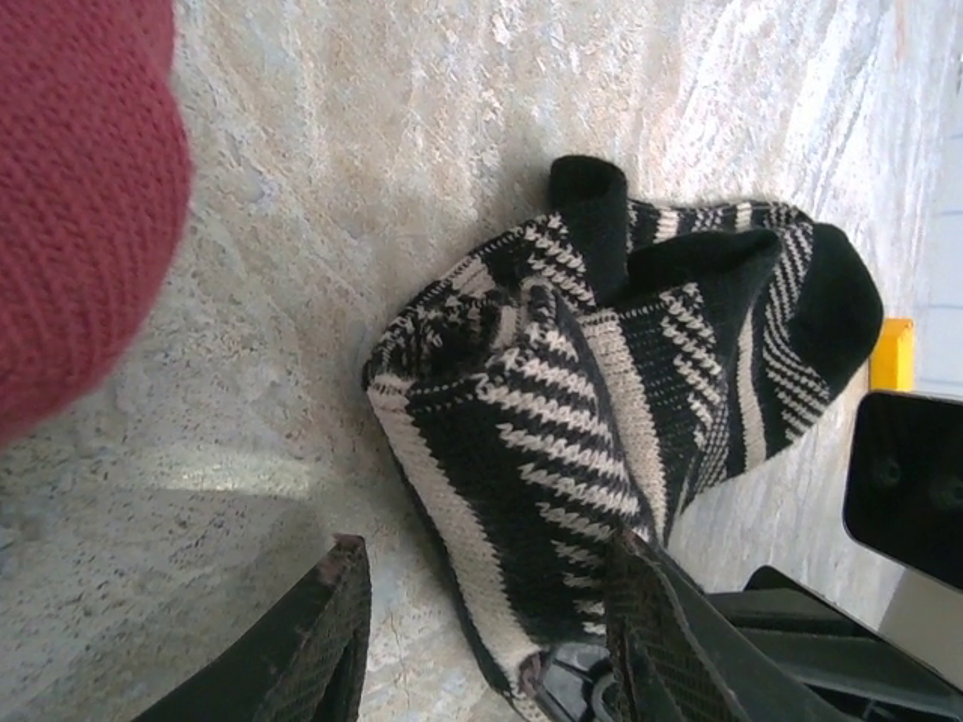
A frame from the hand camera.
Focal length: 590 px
Moving a pointer leftward across the image, is the yellow block near (891, 361) reached after the knit near (95, 164)?
=> No
Scanning this photo from top to bottom, which of the knit near (95, 164) or the yellow block near (891, 361) do you reach last?
=> The yellow block
Which side of the frame, left or right, would you cut away to lose the knit near (95, 164) while keeping the yellow block near (891, 361)?
=> Left
